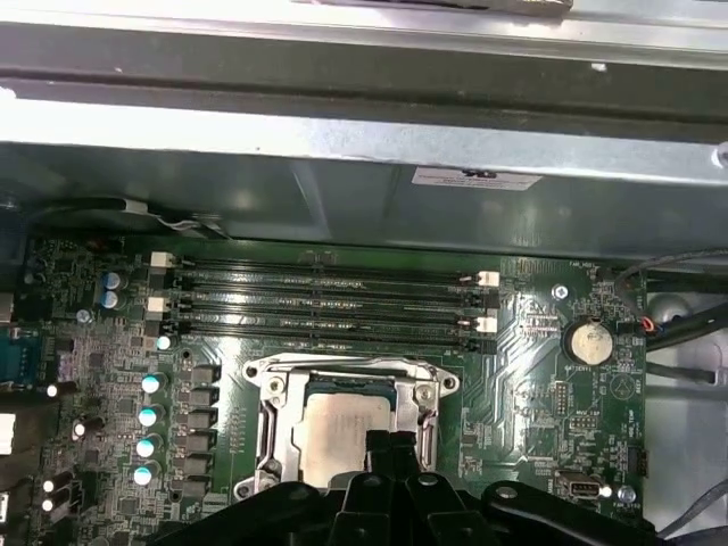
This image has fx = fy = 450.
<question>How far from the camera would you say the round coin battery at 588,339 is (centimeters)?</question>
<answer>21.2 cm</answer>
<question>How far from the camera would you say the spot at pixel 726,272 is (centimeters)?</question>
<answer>23.2 cm</answer>
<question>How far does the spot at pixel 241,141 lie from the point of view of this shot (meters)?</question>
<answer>0.070 m</answer>
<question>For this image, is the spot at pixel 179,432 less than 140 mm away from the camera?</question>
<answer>no</answer>
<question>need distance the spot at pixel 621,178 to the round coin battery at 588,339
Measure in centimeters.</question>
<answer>16.2 cm</answer>
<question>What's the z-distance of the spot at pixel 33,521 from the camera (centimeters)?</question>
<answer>20.6 cm</answer>
